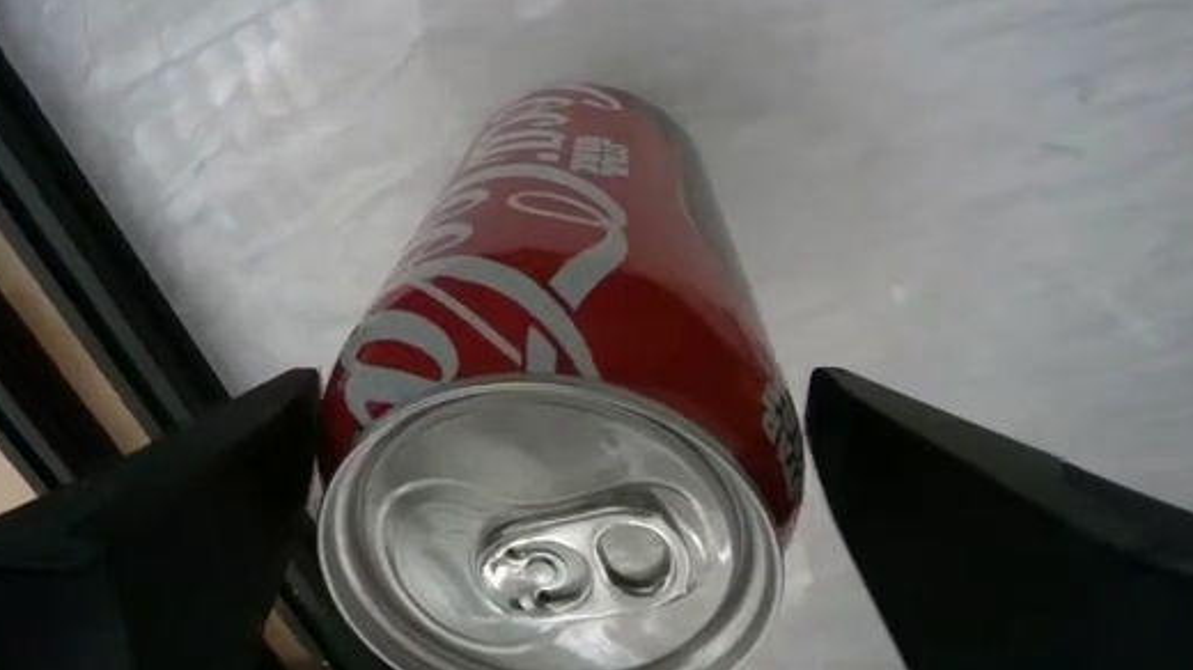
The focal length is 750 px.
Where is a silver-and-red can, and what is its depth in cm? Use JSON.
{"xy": [560, 448], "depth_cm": 8.0}
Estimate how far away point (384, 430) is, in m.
0.081
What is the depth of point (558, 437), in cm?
8.0
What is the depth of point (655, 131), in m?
0.156
